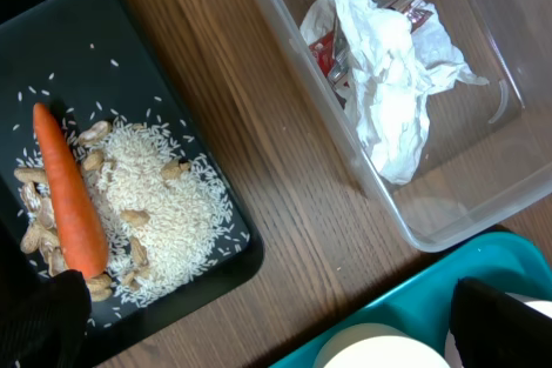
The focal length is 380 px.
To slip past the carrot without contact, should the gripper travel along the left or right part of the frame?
right

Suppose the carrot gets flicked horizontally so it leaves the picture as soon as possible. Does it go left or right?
left

